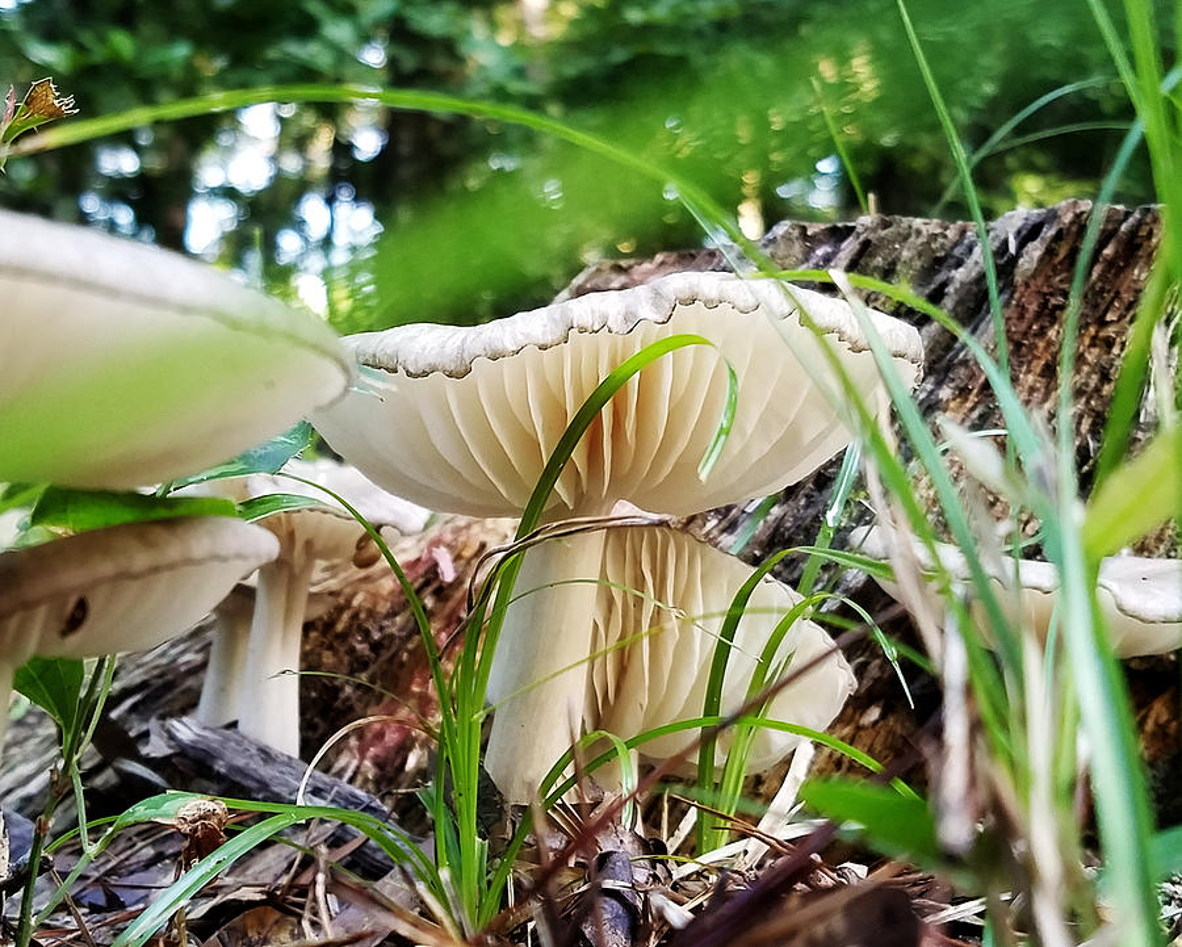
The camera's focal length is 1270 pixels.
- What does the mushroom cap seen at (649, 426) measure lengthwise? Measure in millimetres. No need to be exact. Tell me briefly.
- I'd guess 99 millimeters.
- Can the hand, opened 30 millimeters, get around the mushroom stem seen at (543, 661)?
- yes
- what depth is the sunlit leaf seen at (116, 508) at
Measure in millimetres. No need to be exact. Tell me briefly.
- Looks like 167 millimeters.
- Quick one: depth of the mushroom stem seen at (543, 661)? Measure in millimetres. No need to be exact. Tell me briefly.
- 224 millimeters or so.
